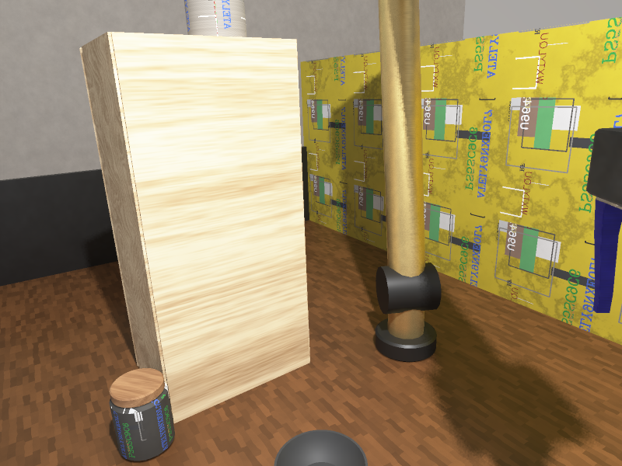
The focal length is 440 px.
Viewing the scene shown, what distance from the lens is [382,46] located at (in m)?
0.747

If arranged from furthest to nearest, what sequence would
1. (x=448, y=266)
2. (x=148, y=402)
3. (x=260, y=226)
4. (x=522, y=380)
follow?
1. (x=448, y=266)
2. (x=522, y=380)
3. (x=260, y=226)
4. (x=148, y=402)

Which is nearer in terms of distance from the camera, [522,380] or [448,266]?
[522,380]

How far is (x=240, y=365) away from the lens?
719mm

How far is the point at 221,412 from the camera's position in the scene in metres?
0.691

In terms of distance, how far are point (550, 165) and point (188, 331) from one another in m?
0.746

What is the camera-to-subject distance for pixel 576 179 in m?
0.838

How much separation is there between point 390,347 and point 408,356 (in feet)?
0.115

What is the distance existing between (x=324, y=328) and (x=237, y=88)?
1.728 ft

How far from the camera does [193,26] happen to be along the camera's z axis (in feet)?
2.126

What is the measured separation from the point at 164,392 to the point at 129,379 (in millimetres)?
52

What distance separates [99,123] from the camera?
2.109 feet

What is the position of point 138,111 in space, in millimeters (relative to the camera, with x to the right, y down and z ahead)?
(-211, -149, 540)

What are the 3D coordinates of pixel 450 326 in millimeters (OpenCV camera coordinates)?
(289, 194, 913)

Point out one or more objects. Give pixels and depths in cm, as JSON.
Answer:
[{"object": "jar", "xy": [141, 414], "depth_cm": 57.8}]

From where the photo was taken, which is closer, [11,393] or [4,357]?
[11,393]

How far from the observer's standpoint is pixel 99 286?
1169 mm

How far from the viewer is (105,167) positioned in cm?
67.8
